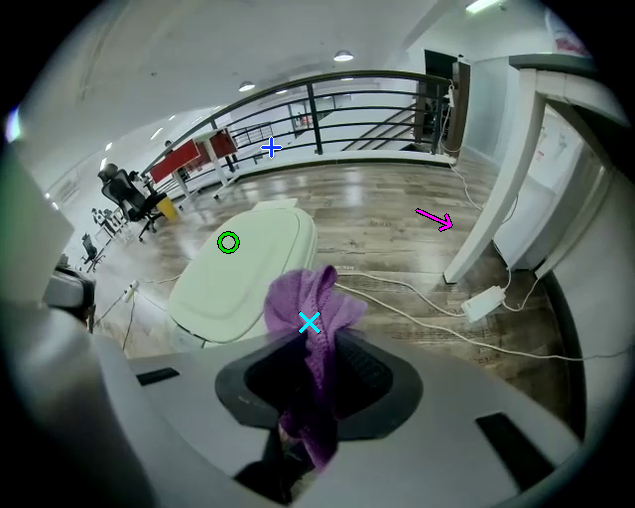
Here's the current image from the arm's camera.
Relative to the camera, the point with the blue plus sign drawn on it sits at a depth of 77 in.
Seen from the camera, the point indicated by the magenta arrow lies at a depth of 28 in.
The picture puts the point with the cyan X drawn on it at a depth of 4 in.
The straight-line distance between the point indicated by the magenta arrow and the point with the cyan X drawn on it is 40 in.
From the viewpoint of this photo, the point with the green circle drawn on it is 9 in away.
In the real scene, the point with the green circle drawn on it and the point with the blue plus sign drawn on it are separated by 96 in, point to point.
